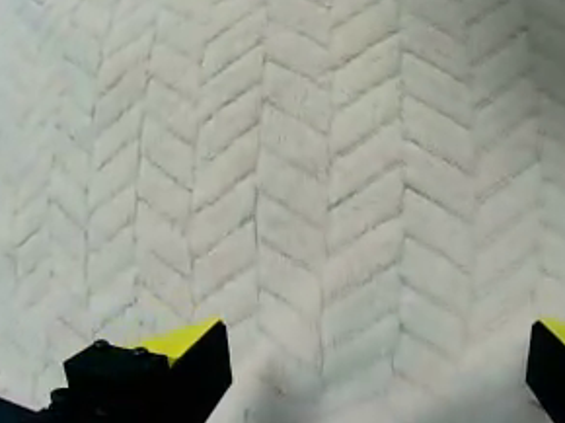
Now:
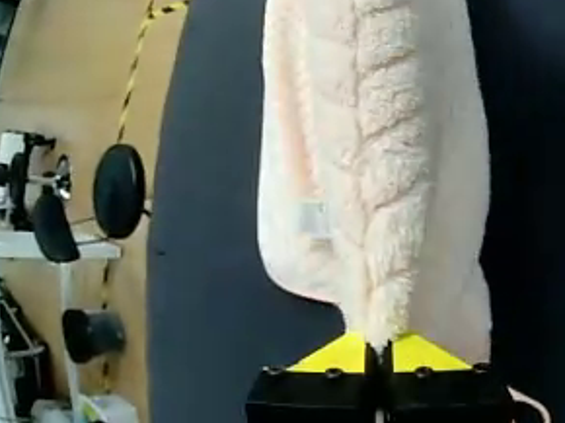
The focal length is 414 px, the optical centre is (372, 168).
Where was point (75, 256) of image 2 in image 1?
out of view
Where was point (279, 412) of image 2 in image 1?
on the gripper
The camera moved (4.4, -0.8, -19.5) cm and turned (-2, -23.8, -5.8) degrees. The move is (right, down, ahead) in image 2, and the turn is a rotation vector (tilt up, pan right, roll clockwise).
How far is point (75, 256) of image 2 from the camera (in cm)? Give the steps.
Same point in image 1: out of view, so can't triangulate
Depth by eye ≈ 99.6 cm
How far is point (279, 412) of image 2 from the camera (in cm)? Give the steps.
Same point in image 1: it moves with the camera, so can't triangulate
Depth by eye ≈ 7.3 cm
